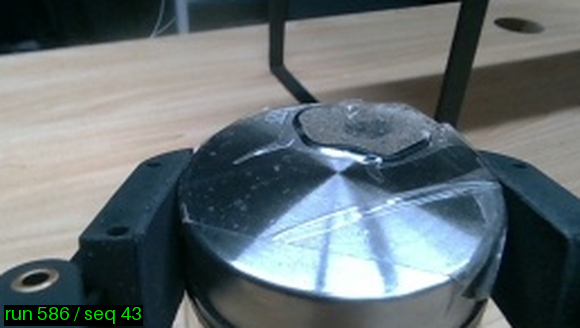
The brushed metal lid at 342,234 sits 70 mm from the camera.
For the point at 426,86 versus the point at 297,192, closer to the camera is the point at 297,192.
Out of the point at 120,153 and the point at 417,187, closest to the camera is the point at 417,187.
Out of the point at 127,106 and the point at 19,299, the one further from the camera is the point at 127,106.
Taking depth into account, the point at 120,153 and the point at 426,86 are 261 mm apart.
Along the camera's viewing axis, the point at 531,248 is 78 mm out.
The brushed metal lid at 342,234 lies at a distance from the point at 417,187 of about 17 mm.
